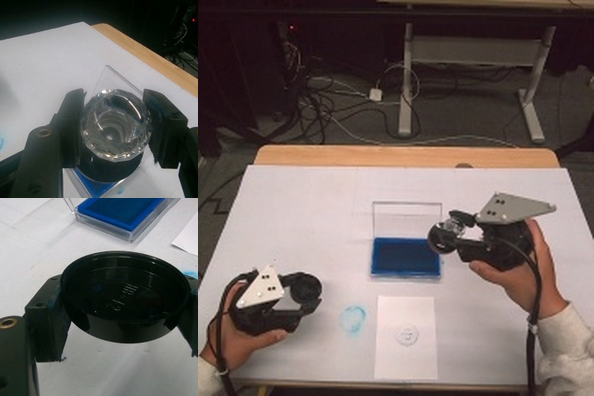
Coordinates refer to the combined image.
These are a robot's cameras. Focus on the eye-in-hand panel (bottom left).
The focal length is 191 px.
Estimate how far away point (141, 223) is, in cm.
21.6
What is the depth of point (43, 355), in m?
0.077
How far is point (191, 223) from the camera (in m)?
0.225
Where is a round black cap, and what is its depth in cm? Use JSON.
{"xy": [125, 298], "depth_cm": 9.6}
